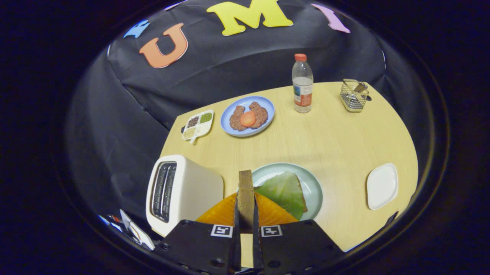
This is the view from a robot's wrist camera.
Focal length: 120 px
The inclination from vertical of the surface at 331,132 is 90 deg.
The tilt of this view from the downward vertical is 40 deg.
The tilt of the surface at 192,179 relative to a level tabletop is 87 deg.
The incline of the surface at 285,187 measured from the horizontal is 14 deg.
